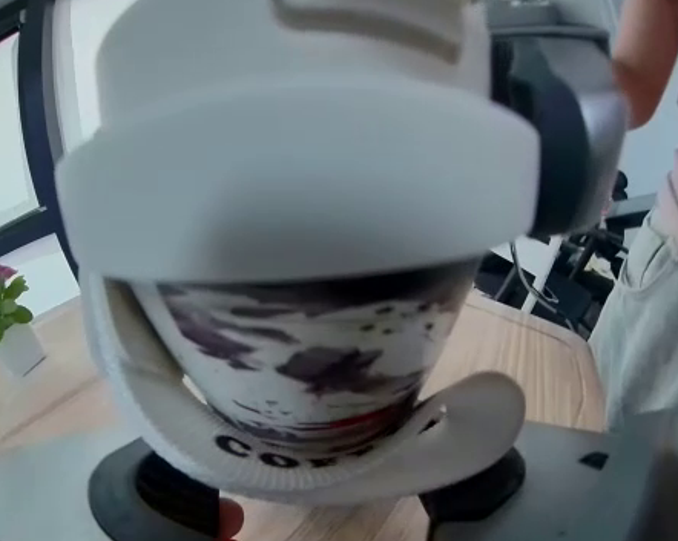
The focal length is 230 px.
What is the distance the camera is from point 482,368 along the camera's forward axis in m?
0.199

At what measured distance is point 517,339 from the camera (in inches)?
8.98

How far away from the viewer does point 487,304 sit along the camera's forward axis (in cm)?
28.4

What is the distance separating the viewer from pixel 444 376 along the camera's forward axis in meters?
0.194

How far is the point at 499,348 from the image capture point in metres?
0.219

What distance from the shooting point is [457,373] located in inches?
7.71

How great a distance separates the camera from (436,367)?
0.205 metres
